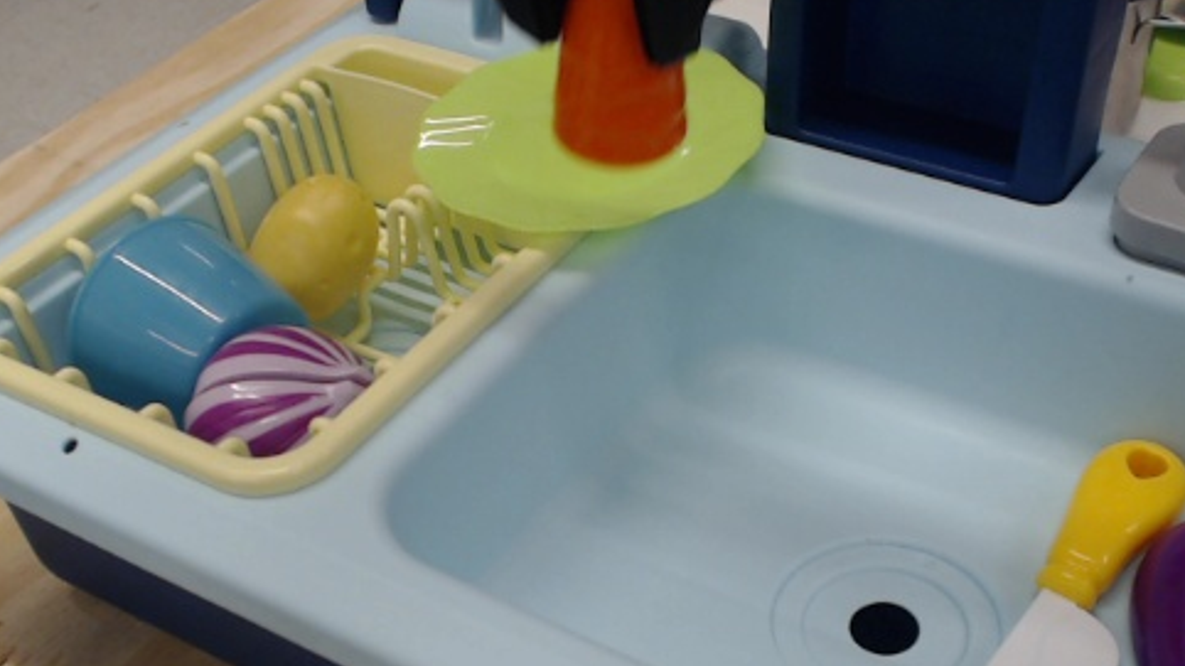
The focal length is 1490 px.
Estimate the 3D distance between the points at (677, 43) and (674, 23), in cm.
0.6
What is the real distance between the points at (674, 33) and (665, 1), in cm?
0.9
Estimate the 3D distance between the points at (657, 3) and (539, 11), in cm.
3.4
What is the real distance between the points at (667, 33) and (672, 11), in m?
0.007
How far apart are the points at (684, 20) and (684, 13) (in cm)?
0.2
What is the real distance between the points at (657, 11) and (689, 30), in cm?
0.8
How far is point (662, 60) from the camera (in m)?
0.327
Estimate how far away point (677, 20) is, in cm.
31.4
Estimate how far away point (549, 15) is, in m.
0.337
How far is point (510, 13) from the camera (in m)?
0.330
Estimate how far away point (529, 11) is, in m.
0.327
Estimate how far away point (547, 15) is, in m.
0.336
